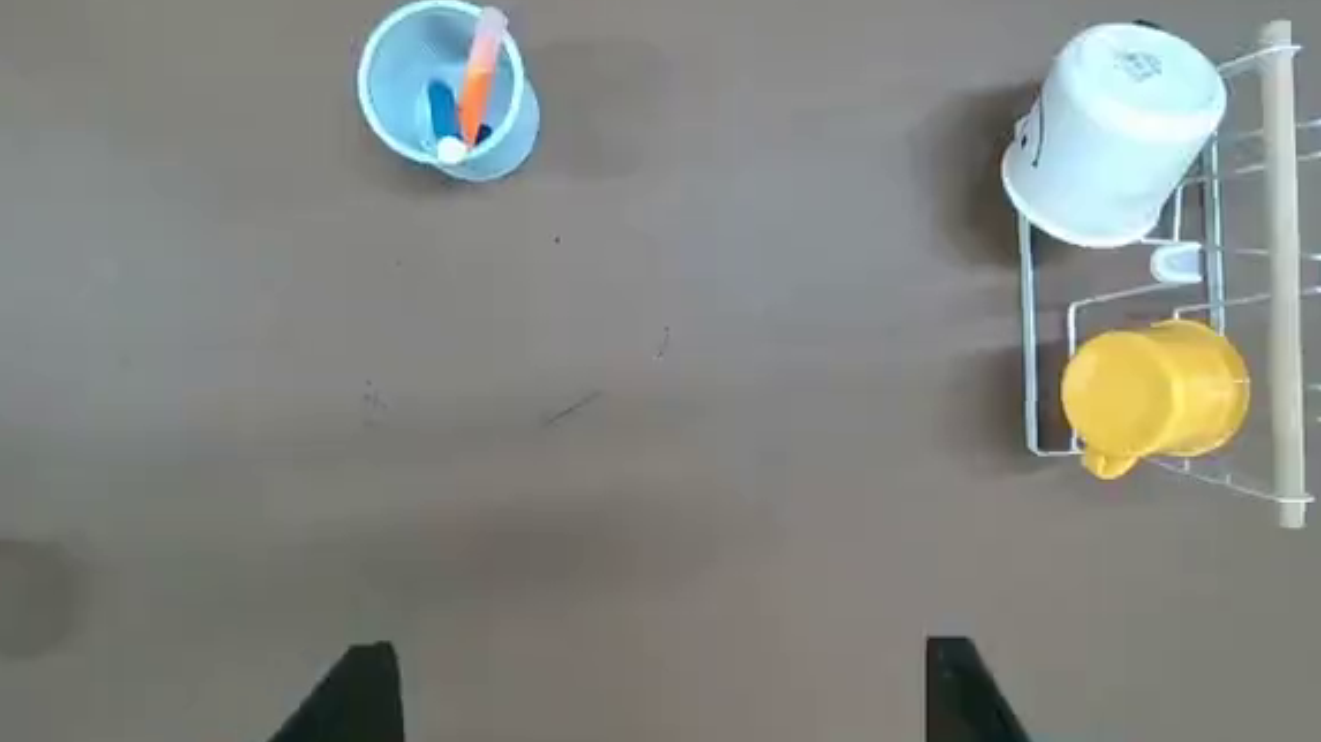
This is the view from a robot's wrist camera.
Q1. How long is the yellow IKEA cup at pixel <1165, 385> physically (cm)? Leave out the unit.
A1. 10.1

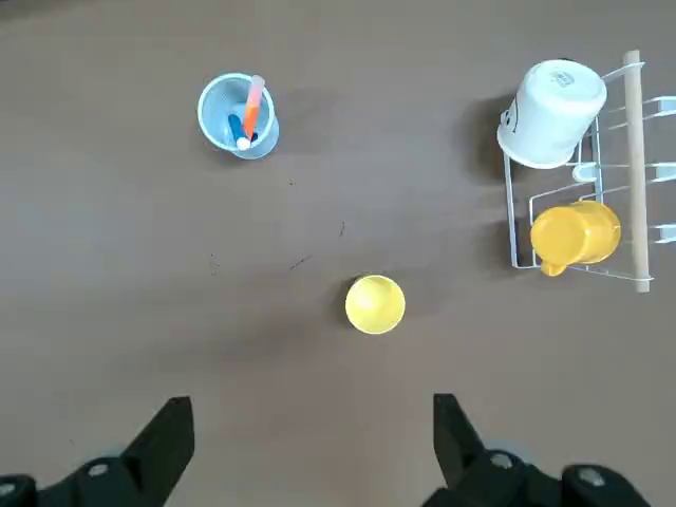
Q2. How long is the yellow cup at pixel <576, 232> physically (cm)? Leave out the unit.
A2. 10.2

